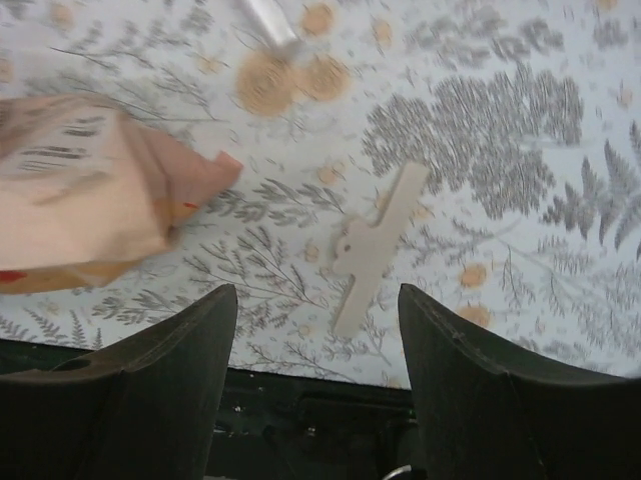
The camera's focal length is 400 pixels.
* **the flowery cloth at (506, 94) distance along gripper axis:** 6.9 inches.
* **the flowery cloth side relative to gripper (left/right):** Right.
